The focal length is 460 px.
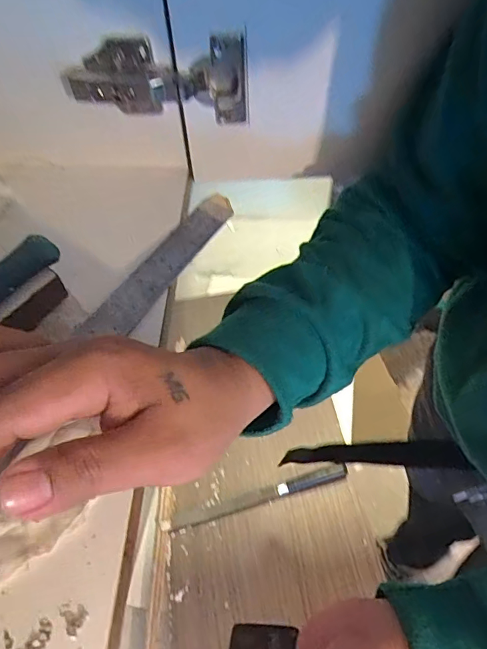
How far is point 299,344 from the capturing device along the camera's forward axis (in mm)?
268

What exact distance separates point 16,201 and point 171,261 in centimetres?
14.0

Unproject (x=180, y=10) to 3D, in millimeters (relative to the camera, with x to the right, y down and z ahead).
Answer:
(-35, -177, 271)

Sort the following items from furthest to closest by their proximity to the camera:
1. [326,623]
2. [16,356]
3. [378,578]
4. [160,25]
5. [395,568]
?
1. [395,568]
2. [378,578]
3. [160,25]
4. [326,623]
5. [16,356]

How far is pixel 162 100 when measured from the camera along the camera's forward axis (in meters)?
0.33

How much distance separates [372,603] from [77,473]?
18.7 cm

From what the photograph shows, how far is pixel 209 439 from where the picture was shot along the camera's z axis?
8.03 inches

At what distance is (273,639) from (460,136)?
12.30 inches

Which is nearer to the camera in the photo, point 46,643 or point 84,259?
point 46,643

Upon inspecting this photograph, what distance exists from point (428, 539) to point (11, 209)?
1.02 meters

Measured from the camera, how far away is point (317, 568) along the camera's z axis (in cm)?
71.9

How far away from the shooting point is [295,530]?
2.468ft

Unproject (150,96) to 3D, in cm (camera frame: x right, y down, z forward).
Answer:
(-6.4, -15.7, 32.9)

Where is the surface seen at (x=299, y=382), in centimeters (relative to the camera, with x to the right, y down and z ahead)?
(3.2, 3.3, 26.7)

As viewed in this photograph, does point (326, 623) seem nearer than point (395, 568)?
Yes

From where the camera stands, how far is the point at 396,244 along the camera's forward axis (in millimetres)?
300

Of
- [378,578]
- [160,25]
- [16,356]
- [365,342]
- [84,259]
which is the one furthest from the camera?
[378,578]

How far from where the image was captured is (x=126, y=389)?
0.19 m

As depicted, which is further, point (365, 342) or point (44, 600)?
point (365, 342)

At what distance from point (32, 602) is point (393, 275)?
0.27 meters

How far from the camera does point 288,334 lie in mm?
265

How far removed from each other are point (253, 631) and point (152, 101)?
35.2 centimetres

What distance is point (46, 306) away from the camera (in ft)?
0.99
